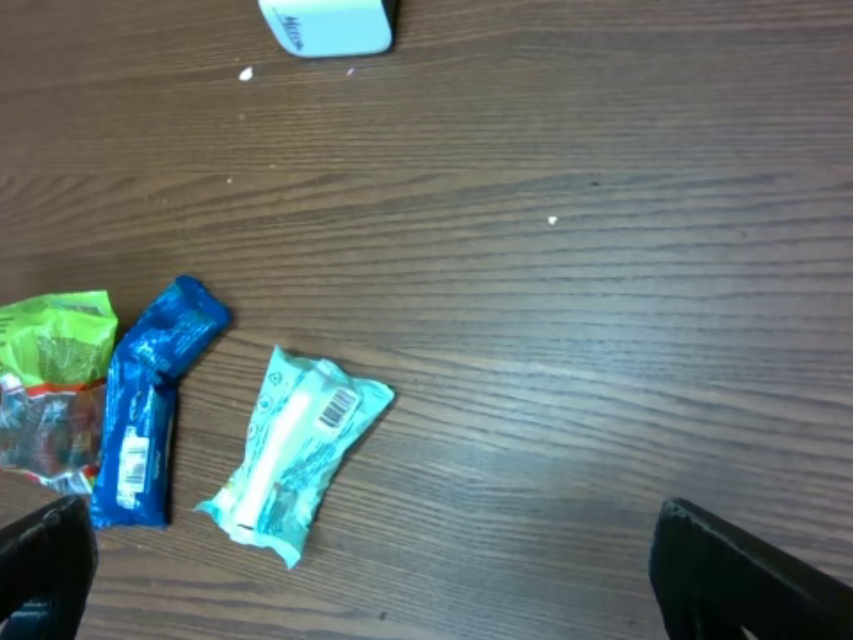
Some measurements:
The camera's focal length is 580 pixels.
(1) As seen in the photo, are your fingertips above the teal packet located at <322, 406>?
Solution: no
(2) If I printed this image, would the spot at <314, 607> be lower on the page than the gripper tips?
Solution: yes
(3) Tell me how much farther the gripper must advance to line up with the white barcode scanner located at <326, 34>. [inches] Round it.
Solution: 15in
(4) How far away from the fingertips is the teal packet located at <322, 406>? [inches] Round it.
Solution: 10in
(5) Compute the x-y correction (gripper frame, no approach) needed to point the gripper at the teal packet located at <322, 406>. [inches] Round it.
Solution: left 1in, down 5in
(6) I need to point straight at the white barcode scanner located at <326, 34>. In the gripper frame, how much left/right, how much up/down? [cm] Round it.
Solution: left 3cm, up 8cm
